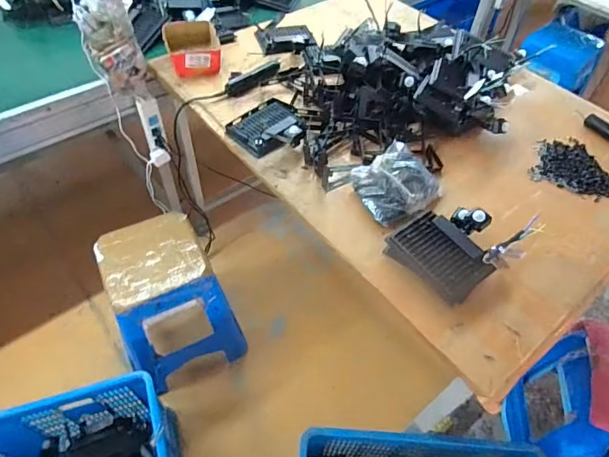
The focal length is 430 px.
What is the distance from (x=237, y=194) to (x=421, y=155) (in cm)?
99.0

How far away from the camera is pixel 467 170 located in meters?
1.09

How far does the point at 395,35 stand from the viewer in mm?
1305

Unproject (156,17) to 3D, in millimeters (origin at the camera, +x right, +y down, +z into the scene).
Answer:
(-508, -724, 1463)

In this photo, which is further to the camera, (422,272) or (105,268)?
(105,268)

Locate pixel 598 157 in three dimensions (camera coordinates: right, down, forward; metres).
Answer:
(0.805, -0.194, 1.167)

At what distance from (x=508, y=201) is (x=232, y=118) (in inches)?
29.39

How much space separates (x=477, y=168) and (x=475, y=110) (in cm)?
15.8

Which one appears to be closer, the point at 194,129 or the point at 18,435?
the point at 18,435

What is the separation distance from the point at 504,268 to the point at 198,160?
1.29 metres

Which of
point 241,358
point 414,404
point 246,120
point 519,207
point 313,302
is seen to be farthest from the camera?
point 313,302

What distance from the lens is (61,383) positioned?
1697 millimetres

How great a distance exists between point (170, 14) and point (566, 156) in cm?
133.4

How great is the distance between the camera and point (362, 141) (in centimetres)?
108.6

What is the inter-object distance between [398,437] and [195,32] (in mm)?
1351

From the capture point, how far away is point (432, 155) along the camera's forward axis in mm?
1087

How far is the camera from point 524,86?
54.17 inches

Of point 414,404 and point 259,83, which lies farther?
point 414,404

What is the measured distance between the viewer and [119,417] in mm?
1207

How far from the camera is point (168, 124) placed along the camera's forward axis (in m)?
1.47

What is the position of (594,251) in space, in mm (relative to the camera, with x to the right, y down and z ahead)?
(632, 51, 929)

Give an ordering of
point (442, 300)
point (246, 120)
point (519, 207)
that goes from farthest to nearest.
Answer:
point (246, 120)
point (519, 207)
point (442, 300)

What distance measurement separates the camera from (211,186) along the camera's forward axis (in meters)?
1.84
